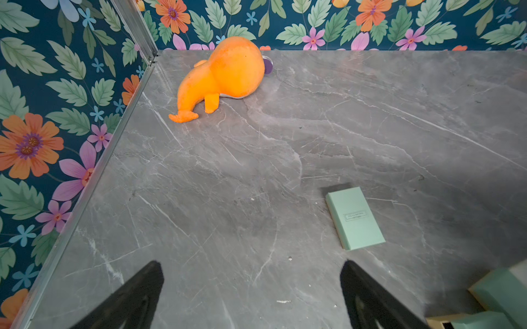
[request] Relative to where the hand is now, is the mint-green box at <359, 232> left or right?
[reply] right
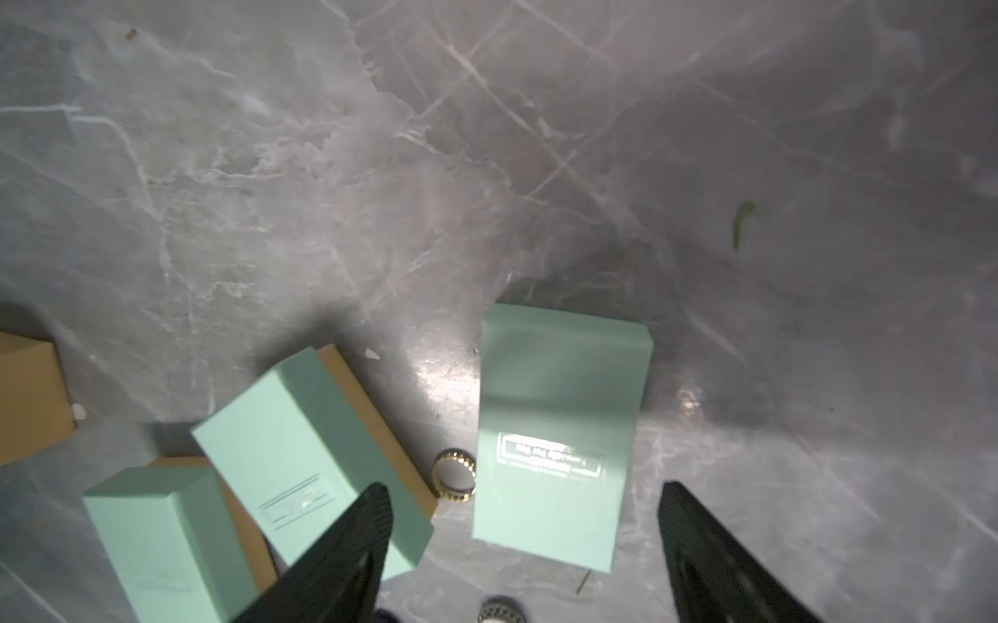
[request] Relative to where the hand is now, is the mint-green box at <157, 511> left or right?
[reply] left
